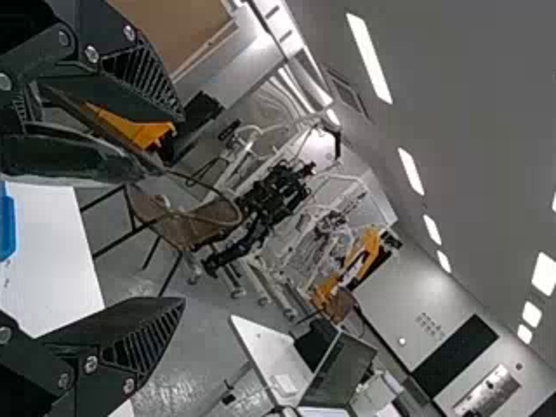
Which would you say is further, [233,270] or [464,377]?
[464,377]

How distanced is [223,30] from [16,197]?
3545 millimetres

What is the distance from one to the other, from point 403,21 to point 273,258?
11.323ft

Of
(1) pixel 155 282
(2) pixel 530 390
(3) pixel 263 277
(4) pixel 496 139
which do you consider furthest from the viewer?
(2) pixel 530 390

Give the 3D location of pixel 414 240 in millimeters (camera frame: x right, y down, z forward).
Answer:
(2773, 656, 7439)

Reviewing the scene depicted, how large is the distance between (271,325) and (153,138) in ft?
8.85

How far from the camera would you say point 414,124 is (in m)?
4.34

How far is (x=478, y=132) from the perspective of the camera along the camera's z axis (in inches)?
130.42

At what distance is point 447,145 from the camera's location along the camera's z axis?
399.7 centimetres

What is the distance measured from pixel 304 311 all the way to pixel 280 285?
515 millimetres

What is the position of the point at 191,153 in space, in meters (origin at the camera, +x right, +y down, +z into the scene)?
(-1.098, -0.709, 5.011)

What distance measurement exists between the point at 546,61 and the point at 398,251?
5691 millimetres

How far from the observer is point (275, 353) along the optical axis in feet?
3.98

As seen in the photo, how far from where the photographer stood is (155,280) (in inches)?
103.81

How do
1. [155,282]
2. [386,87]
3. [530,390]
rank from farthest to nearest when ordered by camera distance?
[530,390] > [386,87] > [155,282]

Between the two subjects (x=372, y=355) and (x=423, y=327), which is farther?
(x=423, y=327)

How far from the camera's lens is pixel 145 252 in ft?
9.28

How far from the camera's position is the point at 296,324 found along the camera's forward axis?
4467 millimetres

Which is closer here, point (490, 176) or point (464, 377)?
point (490, 176)

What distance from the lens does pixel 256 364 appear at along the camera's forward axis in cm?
103.8

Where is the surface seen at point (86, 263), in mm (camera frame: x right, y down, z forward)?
(-309, 89, 642)

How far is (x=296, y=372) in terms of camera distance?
1203 millimetres

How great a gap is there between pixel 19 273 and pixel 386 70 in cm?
405.2
